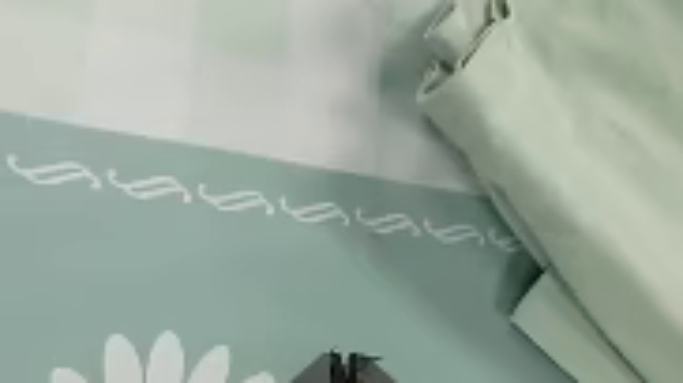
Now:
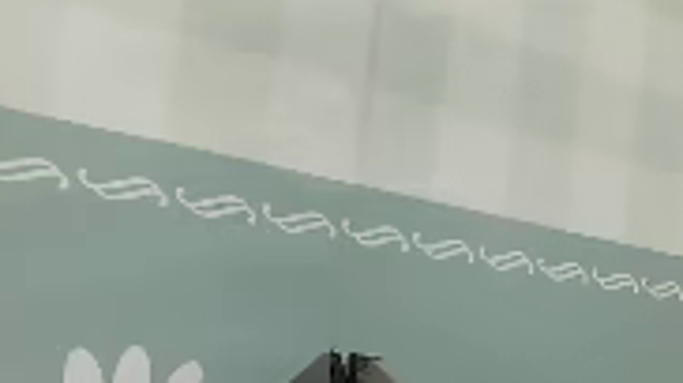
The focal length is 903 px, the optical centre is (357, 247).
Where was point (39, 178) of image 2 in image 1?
[72, 180]
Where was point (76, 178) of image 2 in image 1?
[107, 179]
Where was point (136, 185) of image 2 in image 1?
[162, 184]
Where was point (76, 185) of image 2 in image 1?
[107, 186]
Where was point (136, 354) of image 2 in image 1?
[170, 339]
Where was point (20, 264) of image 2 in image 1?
[59, 259]
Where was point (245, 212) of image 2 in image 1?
[264, 205]
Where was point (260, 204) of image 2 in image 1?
[277, 197]
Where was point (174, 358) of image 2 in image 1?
[204, 343]
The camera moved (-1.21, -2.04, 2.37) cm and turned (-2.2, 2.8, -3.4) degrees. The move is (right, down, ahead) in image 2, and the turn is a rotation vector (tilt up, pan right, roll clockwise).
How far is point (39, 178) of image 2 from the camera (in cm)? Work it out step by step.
Match in image 1: (72, 180)
Lens distortion: small
Corrected for the turn = (72, 180) rotated by (2.2, -2.8, 3.4) degrees = (27, 125)
Disparity in y = 125 - 178 = -53 px
Pixels from centre = 125 - 247 = -122 px
Depth = (focal length · move down - pixels from centre · move ahead) / disparity = (903 · (-2.04) - (-122) · 2.37) / (-53) = (-1842.12 - (-289.14)) / (-53) = -1552.98 / (-53) = 29.3 cm
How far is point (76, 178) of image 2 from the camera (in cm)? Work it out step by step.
Match in image 1: (107, 179)
Lens distortion: small
Corrected for the turn = (107, 179) rotated by (2.2, -2.8, 3.4) degrees = (63, 126)
Disparity in y = 126 - 178 = -52 px
Pixels from centre = 126 - 247 = -121 px
Depth = (focal length · move down - pixels from centre · move ahead) / disparity = (903 · (-2.04) - (-121) · 2.37) / (-52) = (-1842.12 - (-286.77)) / (-52) = -1555.35 / (-52) = 29.9 cm
